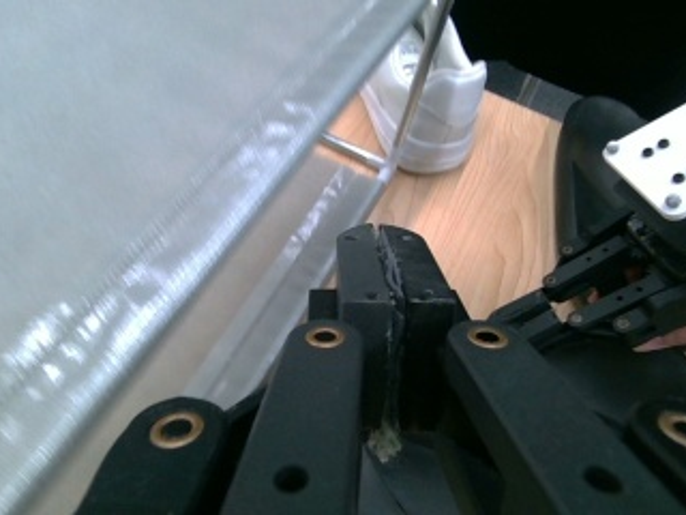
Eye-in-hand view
- the spot at 39,237 camera distance: 6 inches.
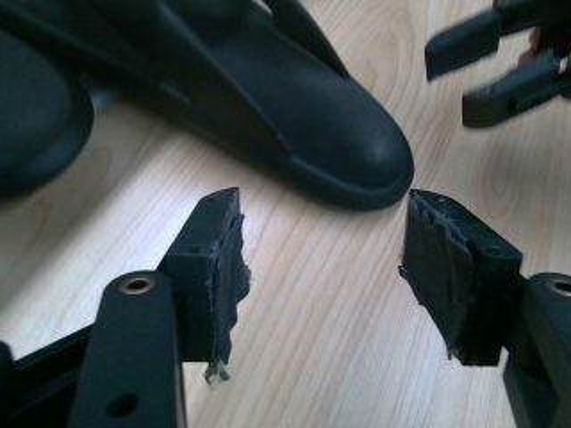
- the spot at 136,380 camera distance: 2 inches.
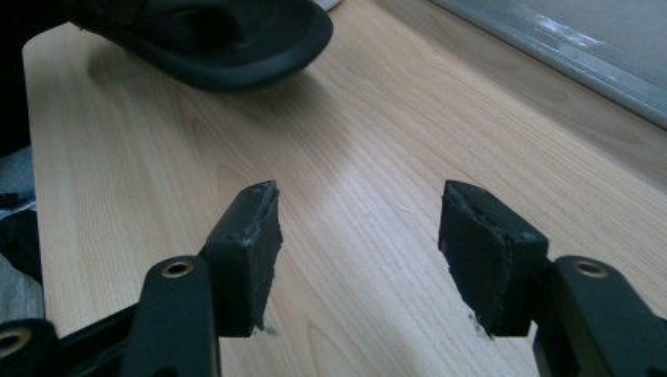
- the spot at 265,178 camera distance: 9 inches.
